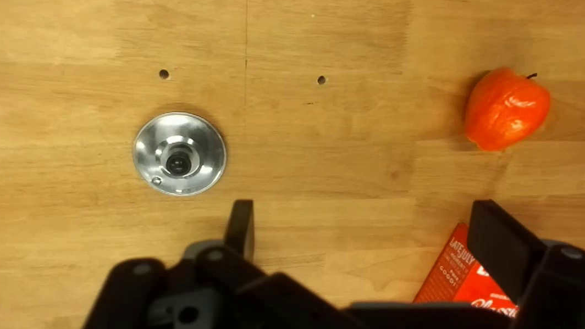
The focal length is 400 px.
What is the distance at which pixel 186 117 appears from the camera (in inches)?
16.00

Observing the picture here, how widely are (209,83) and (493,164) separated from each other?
1.168ft

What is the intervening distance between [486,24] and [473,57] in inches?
1.37

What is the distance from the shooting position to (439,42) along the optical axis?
0.43 metres

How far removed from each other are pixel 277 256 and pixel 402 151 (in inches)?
7.89

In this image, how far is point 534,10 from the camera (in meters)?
0.43

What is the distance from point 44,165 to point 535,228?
61.2cm

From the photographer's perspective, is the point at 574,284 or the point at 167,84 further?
the point at 167,84

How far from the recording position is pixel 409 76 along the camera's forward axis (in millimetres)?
437

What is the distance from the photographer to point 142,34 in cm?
37.8

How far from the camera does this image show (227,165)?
44.5 cm

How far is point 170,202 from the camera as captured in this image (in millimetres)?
452

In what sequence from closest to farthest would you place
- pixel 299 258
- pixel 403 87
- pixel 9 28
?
pixel 9 28, pixel 403 87, pixel 299 258

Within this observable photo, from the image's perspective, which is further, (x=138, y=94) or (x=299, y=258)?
(x=299, y=258)

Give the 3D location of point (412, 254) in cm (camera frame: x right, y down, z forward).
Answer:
(16.1, 12.1, 54.1)

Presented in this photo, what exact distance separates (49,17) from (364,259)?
438mm

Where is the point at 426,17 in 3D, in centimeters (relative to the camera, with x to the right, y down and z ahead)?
(13.7, -15.0, 41.4)

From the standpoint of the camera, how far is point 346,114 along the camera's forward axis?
0.44 m

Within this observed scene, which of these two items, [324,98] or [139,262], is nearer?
[139,262]

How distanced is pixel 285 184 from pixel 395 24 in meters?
0.21

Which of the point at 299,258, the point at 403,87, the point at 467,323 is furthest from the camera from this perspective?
the point at 299,258

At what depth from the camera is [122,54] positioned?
1.254 feet

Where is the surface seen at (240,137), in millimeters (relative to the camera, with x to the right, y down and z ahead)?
(-56, -29, 434)
